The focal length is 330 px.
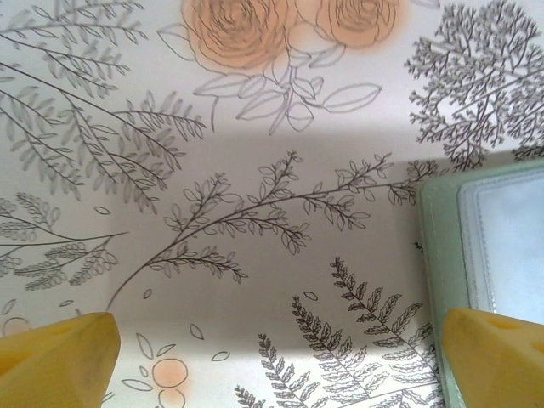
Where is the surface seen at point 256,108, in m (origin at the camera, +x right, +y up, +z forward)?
(-0.006, 0.033, 0.115)

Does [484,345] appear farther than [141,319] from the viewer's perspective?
No

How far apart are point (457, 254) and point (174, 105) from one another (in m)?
0.11

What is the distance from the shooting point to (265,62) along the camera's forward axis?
11.5 cm

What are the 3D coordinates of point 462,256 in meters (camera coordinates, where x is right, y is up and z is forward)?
(0.066, -0.018, 0.115)

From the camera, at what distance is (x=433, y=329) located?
0.12 m

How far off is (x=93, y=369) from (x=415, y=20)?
0.14 meters

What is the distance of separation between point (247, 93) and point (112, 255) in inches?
2.96

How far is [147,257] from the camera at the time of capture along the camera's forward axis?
118 mm

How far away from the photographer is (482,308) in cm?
11.5

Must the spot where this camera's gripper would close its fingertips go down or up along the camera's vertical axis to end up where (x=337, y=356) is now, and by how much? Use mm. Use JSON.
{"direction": "down", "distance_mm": 20}

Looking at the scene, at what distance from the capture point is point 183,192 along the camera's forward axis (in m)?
0.12

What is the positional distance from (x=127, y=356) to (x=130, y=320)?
0.044 feet

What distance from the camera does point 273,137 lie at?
0.12 m

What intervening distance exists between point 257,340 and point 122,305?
0.05 meters

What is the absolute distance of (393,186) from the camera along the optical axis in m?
0.12

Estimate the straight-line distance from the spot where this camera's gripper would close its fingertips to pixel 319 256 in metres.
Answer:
0.03

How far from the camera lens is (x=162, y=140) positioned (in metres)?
0.12

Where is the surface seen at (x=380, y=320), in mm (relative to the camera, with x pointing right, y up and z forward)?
(37, -41, 116)

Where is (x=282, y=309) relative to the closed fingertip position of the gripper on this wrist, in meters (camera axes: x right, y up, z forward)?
(0.001, -0.003, 0.023)

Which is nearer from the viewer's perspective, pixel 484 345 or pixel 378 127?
pixel 484 345

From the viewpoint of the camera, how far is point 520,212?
4.48 inches

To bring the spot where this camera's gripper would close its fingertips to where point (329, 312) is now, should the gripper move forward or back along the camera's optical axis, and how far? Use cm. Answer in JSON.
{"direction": "forward", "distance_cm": 2.3}

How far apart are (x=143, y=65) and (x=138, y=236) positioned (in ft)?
0.20

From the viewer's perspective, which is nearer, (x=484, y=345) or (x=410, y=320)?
(x=484, y=345)
